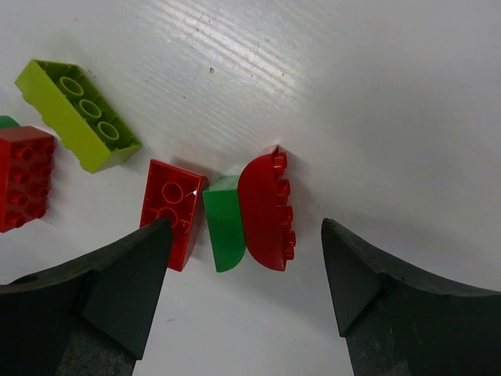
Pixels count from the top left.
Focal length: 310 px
If we moved the green brick near 70,105 instead of the camera, which way sideways would it need to go to be horizontally centred in the photo?
a: left
b: right
Answer: b
Along the image's horizontal axis, which side of the red lego near 27,148 do the jaws fall on?
a: right
b: left
Answer: a
Moving 5 inches along the pointing direction, do the gripper's fingertips undershoot the green brick near 70,105?
a: No
b: Yes
Answer: a
